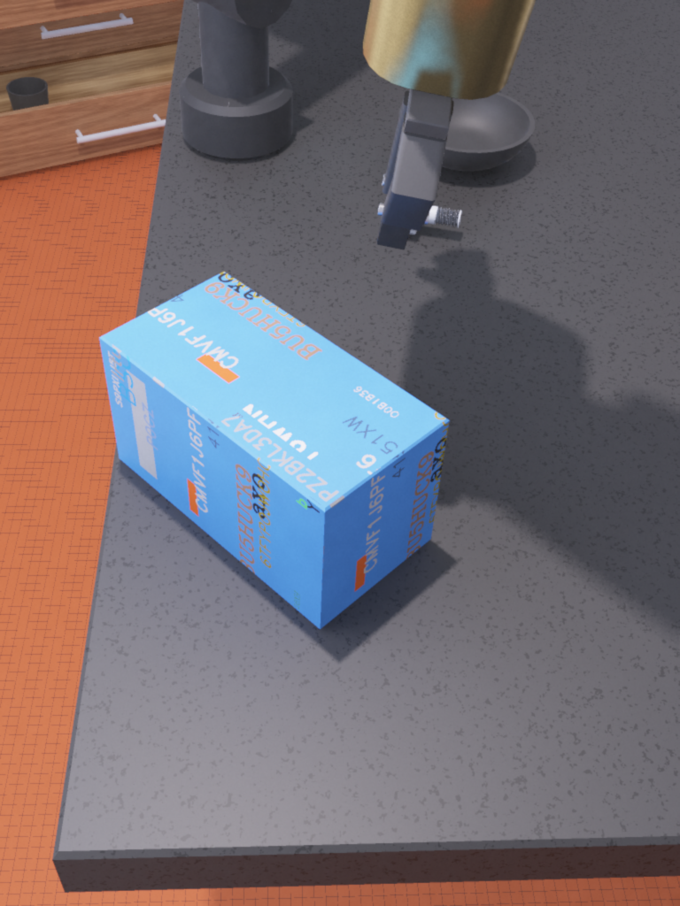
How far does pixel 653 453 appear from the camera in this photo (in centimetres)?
47.0

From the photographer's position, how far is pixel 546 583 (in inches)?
16.38

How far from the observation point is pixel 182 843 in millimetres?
337

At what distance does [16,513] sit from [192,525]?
3.164 ft

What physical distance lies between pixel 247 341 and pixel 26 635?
89.4cm

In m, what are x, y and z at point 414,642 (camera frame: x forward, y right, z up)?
(0.394, 0.028, -0.072)

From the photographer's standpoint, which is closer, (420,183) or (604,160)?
(420,183)

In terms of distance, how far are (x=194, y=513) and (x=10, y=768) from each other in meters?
0.78

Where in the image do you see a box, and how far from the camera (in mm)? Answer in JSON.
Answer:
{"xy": [275, 442], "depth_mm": 368}

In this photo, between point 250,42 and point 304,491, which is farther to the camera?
point 250,42

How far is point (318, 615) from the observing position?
39.1cm

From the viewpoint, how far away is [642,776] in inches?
14.14

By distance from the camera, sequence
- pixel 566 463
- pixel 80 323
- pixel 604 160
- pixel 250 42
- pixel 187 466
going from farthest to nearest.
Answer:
pixel 80 323
pixel 604 160
pixel 250 42
pixel 566 463
pixel 187 466

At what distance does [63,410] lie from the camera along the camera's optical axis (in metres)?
1.46

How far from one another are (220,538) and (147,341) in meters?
0.08

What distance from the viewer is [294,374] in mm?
394

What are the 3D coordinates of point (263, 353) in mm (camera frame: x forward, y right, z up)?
(402, -30, 38)

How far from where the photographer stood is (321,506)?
1.142 ft
